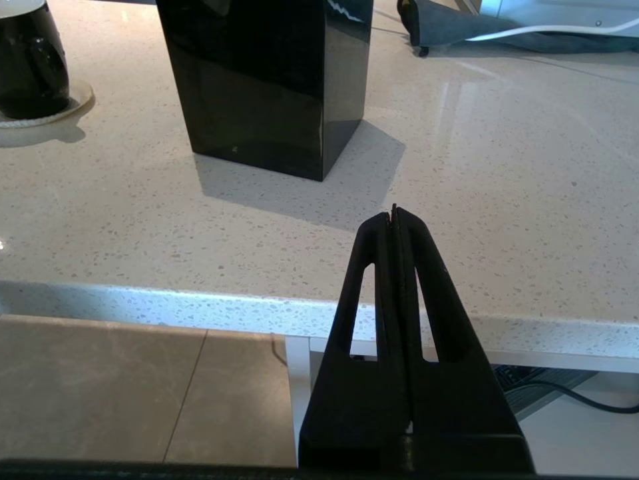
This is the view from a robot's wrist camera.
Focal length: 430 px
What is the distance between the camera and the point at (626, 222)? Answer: The depth is 13.8 inches.
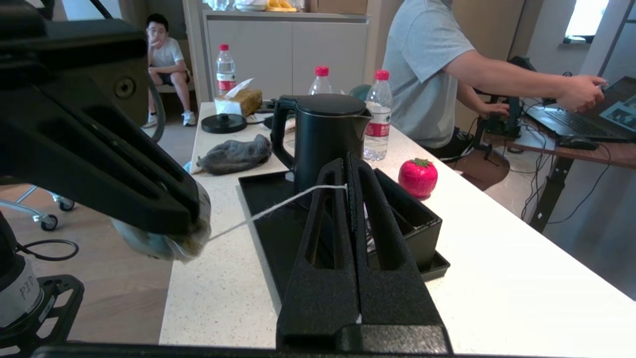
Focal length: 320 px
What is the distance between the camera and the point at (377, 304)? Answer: The depth is 2.8 inches.
